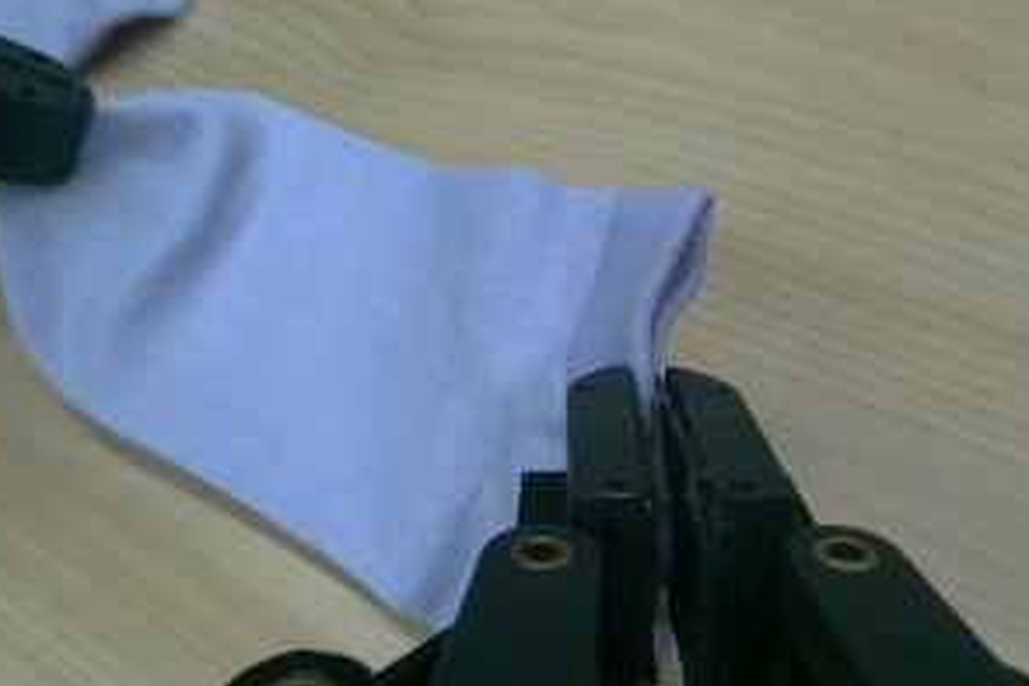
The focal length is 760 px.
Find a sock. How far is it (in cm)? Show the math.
Pixel: (316, 306)
Edges: (285, 525), (366, 141)
Size in the image = sqrt((366 - 285)^2 + (525 - 141)^2) = 392 px
Physical size ≈ 9.2 cm
Depth = focal length * physical size / size in the image = 760 * 9.2 / 392 = 17.8 cm
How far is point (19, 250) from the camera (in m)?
0.180
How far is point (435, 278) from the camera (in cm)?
16.2
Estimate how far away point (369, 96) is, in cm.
22.1
